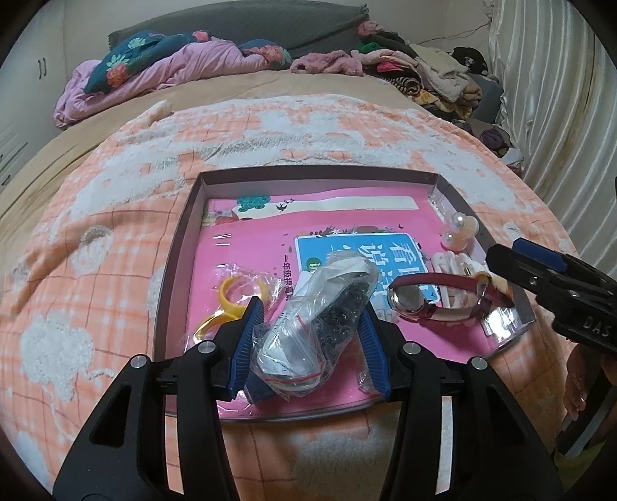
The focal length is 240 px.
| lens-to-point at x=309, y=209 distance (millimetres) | 252 |
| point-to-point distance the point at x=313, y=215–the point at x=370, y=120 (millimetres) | 417 |
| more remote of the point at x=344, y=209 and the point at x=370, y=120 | point at x=370, y=120 |
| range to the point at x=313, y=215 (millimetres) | 247 |
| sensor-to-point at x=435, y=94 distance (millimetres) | 1212 |
